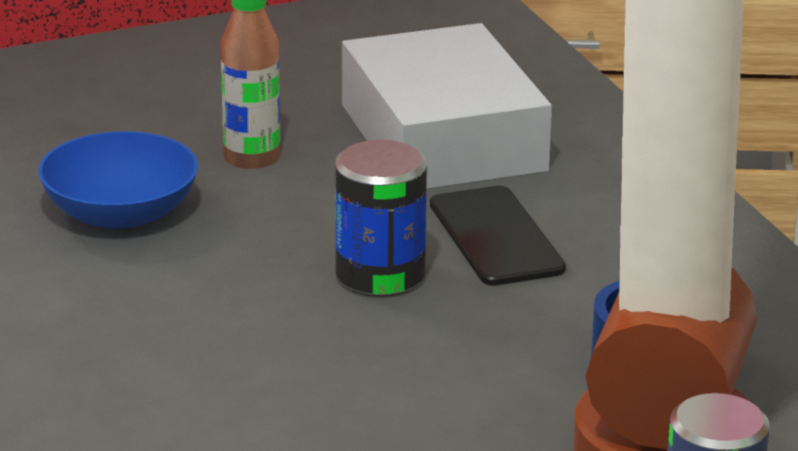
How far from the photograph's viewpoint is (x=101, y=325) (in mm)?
2040

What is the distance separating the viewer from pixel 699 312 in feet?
5.867

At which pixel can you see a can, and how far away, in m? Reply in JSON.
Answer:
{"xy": [380, 217], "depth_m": 2.044}

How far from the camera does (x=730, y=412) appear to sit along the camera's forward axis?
5.629ft

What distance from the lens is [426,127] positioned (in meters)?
2.217

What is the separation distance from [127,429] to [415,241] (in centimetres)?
30.3

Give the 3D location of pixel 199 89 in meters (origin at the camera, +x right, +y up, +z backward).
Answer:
(-0.189, 0.128, -2.417)

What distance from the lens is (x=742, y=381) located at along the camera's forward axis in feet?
6.484

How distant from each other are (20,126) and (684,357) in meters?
0.807

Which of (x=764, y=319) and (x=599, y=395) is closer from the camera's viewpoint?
(x=599, y=395)

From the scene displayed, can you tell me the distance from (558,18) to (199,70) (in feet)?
2.799

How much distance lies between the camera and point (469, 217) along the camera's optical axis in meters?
2.186

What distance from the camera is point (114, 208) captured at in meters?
2.128

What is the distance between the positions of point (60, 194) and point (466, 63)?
0.406 m

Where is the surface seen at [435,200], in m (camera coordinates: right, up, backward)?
(0.031, 0.022, -2.212)

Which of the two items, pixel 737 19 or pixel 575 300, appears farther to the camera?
pixel 575 300

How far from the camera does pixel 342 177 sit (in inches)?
80.52

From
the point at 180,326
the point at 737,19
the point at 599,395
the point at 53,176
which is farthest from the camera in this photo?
the point at 53,176

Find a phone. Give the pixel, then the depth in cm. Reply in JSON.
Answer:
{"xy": [497, 235], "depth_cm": 215.9}
